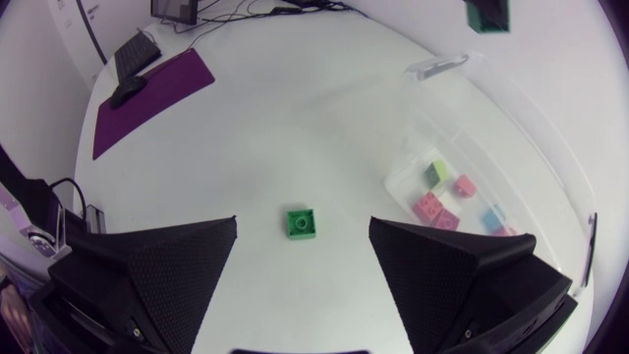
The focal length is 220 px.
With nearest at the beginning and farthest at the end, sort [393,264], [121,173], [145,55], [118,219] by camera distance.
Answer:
[393,264], [118,219], [121,173], [145,55]

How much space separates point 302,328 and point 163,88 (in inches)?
21.87

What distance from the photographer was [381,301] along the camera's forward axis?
0.720ft

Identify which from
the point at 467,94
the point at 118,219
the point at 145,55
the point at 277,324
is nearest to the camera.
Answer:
the point at 277,324

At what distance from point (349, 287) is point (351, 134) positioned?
0.749 ft

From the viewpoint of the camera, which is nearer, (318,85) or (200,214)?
(200,214)

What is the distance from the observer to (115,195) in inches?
11.53

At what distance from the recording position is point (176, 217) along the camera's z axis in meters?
0.28

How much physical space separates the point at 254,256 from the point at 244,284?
0.04 metres

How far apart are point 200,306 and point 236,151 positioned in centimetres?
28.8

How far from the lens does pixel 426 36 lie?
1.686 feet

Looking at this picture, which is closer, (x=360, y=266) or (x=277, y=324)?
(x=277, y=324)

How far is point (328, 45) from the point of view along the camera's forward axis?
51.0 cm

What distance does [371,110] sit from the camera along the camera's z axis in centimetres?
38.0

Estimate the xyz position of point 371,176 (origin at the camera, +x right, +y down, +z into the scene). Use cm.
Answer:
(9.3, 1.6, 31.0)

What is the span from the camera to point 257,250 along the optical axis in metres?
0.26

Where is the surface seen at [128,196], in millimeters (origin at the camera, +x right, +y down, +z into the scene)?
(-304, 52, 292)

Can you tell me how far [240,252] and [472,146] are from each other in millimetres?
265

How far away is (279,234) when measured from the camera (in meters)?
0.27

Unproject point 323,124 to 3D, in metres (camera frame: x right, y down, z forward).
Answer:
(0.030, -0.068, 0.362)

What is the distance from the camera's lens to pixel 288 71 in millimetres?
445

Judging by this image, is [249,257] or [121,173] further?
[121,173]

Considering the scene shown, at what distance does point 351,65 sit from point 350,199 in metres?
0.32
